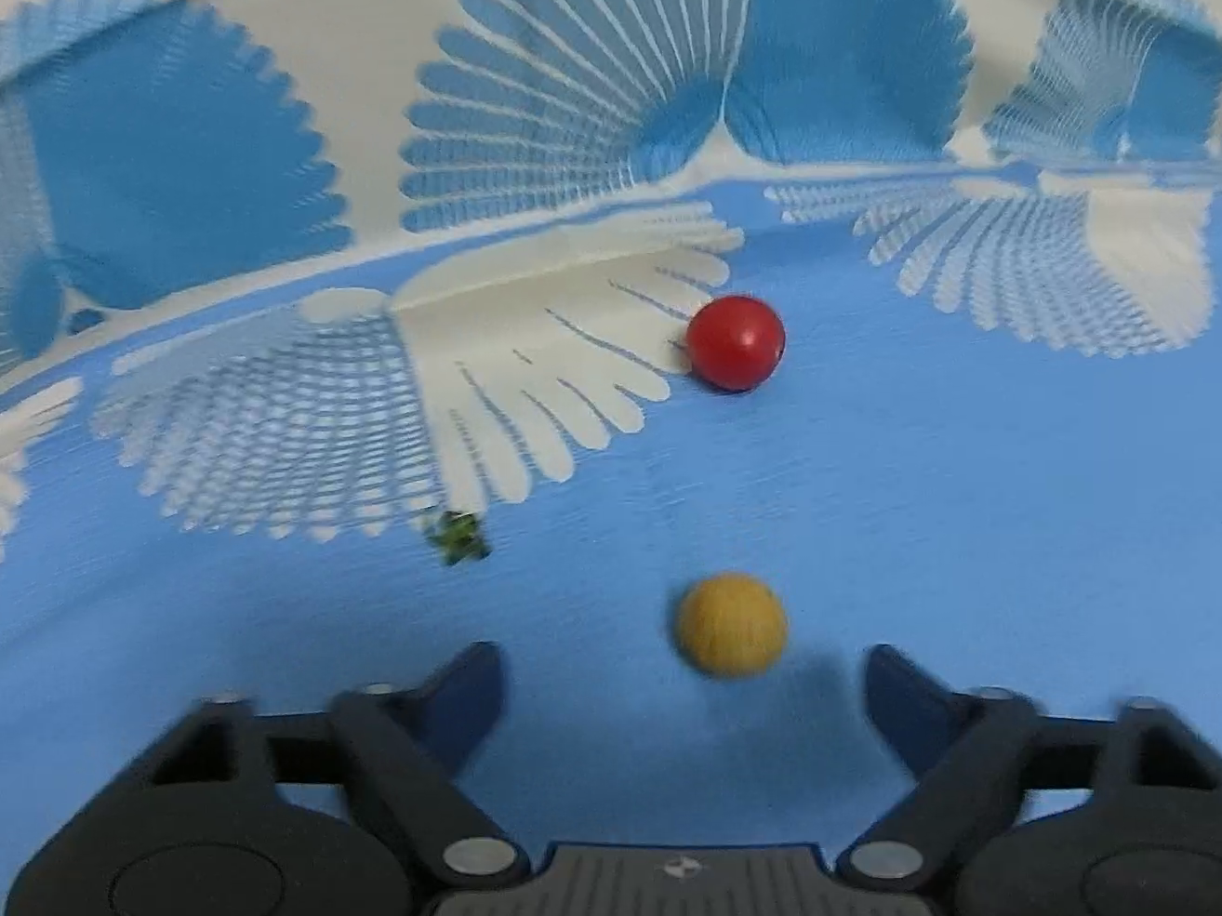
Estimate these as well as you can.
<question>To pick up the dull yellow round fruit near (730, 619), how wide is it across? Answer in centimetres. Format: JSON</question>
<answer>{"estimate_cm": 2.7}</answer>
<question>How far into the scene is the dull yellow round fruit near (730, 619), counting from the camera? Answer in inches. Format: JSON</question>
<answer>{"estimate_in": 6.4}</answer>
